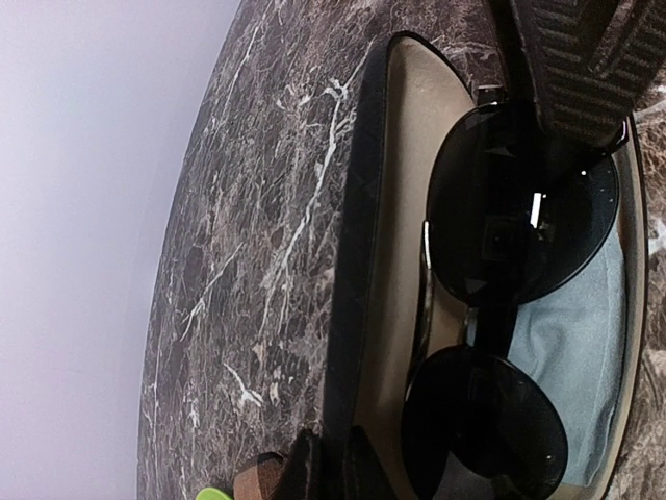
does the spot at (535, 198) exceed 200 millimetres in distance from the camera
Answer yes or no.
no
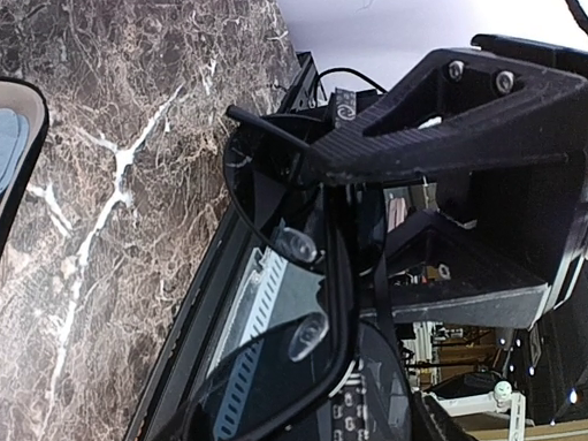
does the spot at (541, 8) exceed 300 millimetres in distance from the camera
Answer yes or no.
yes
